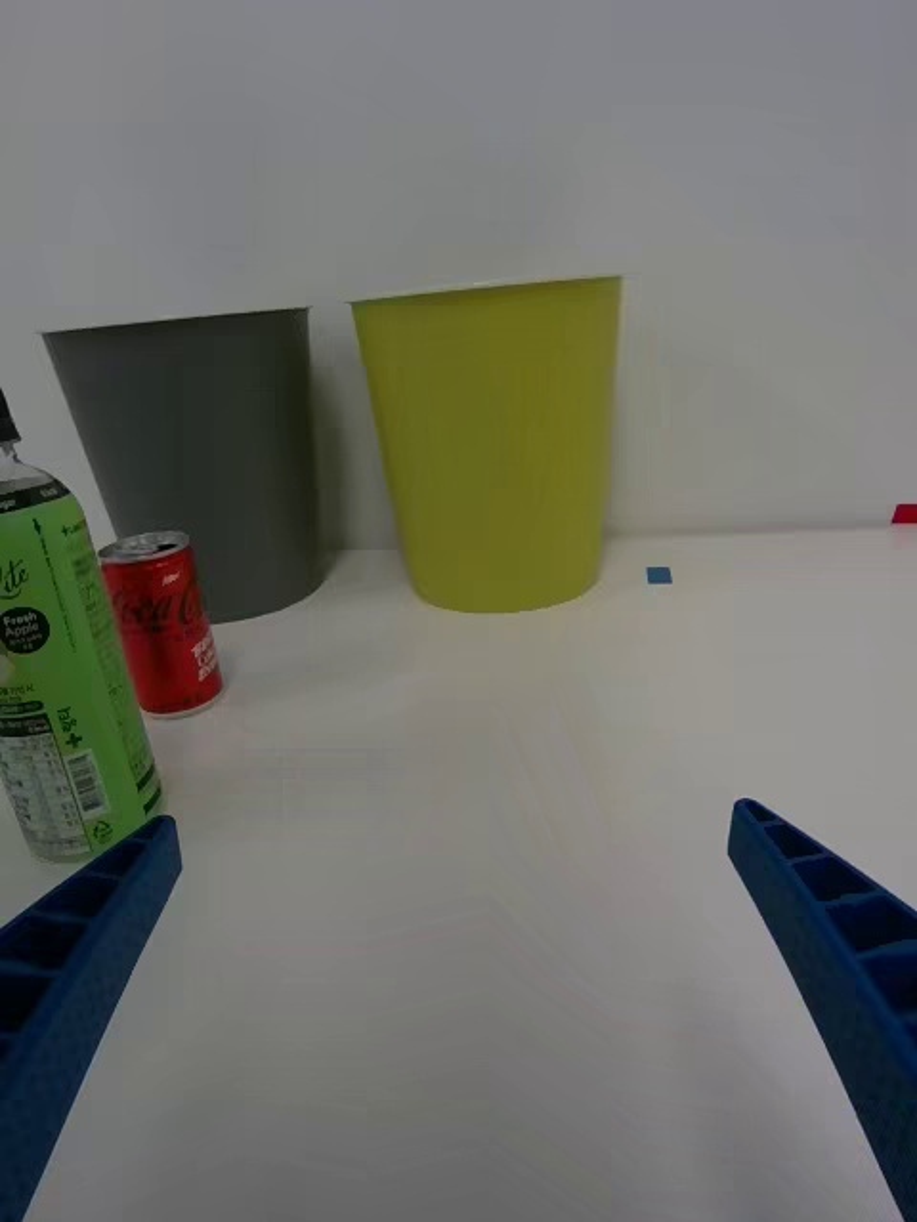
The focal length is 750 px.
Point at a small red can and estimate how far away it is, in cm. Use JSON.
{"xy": [161, 627], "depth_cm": 43.2}
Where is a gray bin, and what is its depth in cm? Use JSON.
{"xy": [197, 459], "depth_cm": 53.8}
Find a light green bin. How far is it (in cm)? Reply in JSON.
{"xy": [501, 443], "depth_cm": 50.7}
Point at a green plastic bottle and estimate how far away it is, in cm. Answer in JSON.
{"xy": [52, 692], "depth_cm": 30.8}
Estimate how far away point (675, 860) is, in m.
0.312
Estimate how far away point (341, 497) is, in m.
0.728
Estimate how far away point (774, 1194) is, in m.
0.196
